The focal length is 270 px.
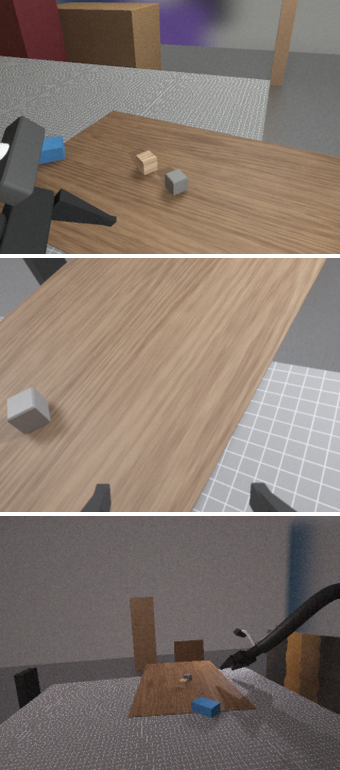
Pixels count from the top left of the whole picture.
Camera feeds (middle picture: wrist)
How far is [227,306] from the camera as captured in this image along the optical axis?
29.9 cm

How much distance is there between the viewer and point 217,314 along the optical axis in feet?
0.964

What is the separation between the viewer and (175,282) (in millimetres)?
350

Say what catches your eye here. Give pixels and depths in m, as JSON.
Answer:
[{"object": "cube", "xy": [27, 410], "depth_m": 0.230}]

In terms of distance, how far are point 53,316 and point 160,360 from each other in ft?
0.653

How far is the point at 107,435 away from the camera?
0.229m

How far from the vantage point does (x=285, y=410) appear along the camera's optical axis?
21.3 centimetres

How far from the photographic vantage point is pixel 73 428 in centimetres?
24.1

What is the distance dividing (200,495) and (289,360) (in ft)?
3.851

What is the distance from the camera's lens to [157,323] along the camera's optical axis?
308mm

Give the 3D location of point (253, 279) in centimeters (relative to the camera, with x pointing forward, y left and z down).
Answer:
(31.7, -9.3, -11.9)

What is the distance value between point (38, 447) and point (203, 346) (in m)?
0.185

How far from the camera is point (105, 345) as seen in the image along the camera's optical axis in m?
0.305

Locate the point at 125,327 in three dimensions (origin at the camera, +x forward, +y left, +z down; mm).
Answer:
(317, 54, -69)
